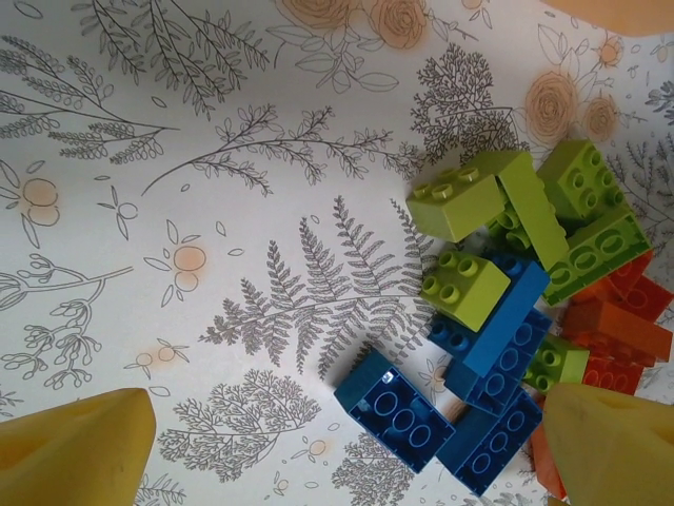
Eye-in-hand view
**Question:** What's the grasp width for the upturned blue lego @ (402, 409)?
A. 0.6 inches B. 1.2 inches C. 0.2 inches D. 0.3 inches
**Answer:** B.

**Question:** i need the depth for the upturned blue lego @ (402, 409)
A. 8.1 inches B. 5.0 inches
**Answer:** A.

